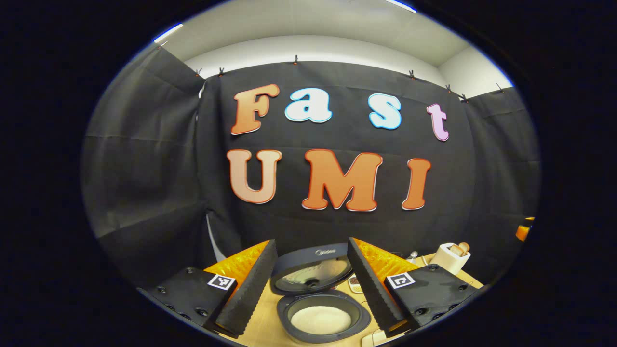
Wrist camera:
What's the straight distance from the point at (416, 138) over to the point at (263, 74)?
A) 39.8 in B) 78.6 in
A)
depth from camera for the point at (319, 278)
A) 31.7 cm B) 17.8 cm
A)
